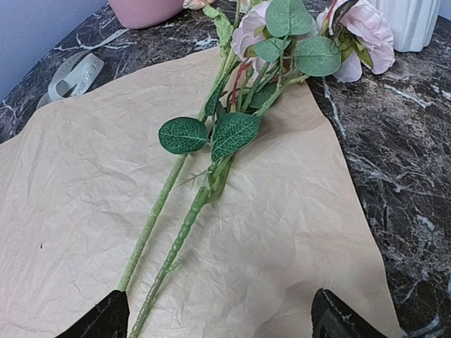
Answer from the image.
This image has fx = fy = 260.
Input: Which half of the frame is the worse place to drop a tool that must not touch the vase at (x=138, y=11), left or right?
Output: left
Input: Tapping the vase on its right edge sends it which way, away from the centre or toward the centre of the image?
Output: away from the centre
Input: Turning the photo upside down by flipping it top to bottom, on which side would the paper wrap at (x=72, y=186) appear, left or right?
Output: left
